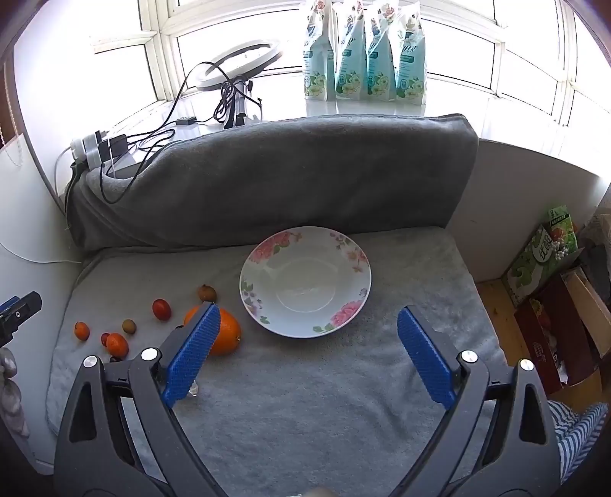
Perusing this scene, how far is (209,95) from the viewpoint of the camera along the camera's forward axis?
0.670 m

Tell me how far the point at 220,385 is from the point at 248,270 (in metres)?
0.167

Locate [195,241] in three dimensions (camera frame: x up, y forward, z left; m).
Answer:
(0.000, 0.392, 0.202)

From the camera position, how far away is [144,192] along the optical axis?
288 mm

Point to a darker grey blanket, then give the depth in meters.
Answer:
(275, 180), 0.319 meters

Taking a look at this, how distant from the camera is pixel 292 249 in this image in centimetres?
37.0

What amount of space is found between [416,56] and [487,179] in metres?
0.268

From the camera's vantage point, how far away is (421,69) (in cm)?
32.3

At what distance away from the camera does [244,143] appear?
0.279 m

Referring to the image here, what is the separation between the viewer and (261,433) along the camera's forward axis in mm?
198

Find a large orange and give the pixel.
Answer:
(229, 333)

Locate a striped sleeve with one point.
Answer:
(581, 436)

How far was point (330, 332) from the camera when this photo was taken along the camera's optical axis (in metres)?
0.284

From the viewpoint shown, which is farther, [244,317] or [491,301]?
[491,301]

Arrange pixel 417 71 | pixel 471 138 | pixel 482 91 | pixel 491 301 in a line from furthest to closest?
1. pixel 482 91
2. pixel 491 301
3. pixel 417 71
4. pixel 471 138

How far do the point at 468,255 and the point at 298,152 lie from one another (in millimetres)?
471

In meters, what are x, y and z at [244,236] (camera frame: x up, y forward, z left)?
(0.008, 0.394, 0.106)

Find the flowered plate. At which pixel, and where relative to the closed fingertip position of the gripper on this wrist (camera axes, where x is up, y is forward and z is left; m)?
[306,245], offset (0.030, 0.242, 0.002)

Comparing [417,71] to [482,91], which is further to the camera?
[482,91]

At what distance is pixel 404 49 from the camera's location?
0.319 metres

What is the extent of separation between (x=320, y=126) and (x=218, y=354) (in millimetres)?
312
